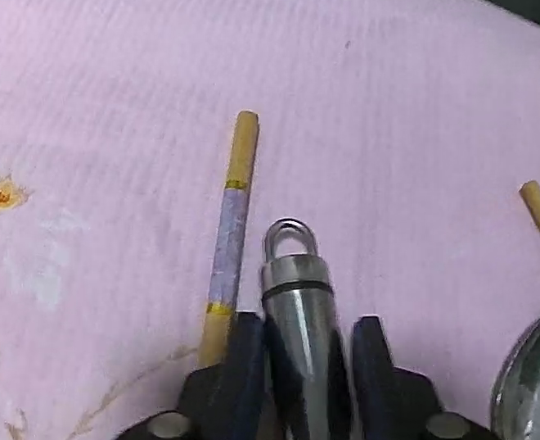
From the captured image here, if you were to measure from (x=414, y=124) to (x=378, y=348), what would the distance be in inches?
3.86

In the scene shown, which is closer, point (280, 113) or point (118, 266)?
point (118, 266)

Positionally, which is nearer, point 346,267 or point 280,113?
point 346,267

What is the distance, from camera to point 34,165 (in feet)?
0.482

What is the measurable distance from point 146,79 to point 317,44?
68mm

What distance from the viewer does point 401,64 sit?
18.9cm

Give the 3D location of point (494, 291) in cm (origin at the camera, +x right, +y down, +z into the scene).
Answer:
(6.9, 2.2, 14.3)

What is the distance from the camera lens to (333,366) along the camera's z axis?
0.369 feet

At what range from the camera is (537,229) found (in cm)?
15.8

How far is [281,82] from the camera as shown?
176mm

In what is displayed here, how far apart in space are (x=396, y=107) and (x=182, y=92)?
7.7 cm

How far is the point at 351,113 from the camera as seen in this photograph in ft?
0.564

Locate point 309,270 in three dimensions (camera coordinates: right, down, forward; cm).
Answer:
(1.0, 1.2, 12.3)

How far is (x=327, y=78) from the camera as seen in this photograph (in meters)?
0.180

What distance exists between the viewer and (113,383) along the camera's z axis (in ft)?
0.386

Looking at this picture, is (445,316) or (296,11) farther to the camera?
(296,11)

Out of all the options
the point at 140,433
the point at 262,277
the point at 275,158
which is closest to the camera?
the point at 140,433

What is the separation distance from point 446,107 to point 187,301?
120 millimetres

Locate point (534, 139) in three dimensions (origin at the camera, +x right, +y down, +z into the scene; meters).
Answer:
(0.105, -0.032, 0.180)

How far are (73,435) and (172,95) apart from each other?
11.2cm

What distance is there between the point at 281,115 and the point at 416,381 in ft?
0.341

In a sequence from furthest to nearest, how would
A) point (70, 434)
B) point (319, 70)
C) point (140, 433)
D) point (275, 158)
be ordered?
point (319, 70) > point (275, 158) > point (70, 434) > point (140, 433)

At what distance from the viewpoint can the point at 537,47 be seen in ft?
0.699
